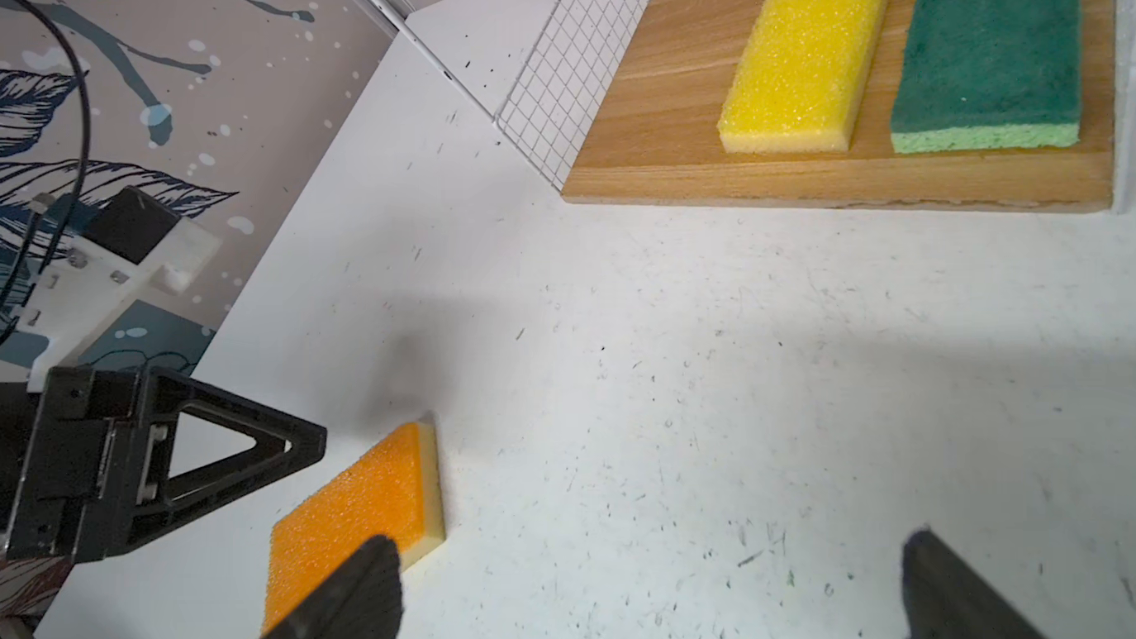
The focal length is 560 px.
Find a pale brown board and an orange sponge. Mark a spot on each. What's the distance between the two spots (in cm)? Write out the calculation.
Pale brown board: pixel (655, 158), depth ≈ 34.7 cm
Orange sponge: pixel (380, 499), depth ≈ 31.7 cm
Gap across the image ≈ 24.3 cm
Depth gap = 34.7 - 31.7 = 3.0 cm
Straight-line distance = √(gap across the image² + depth gap²) = √(24.3² + 3.0²) = 24.5 cm
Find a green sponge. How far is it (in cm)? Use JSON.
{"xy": [991, 75], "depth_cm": 23.6}
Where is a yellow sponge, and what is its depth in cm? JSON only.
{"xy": [793, 102], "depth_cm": 28.5}
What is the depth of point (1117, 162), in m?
0.203
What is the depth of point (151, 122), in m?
0.595
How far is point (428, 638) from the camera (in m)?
0.280
